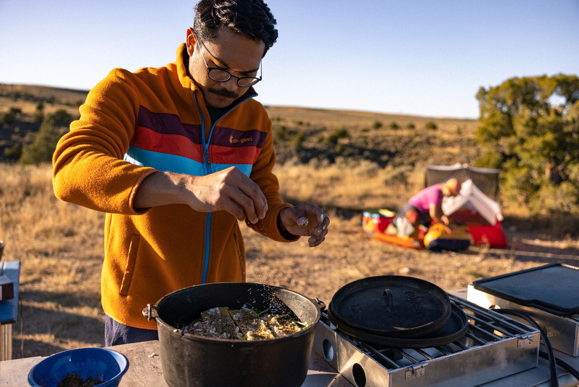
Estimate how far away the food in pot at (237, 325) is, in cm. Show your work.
Edge pixels: (192, 321), (308, 325)
True size ≈ 36.7 cm
Size in pixels = √((308 - 192)² + (325 - 321)²) = 116 px
Focal length ≈ 420 px
Depth = focal length · true size / size in pixels = 420 · 36.7 / 116 = 132.9 cm
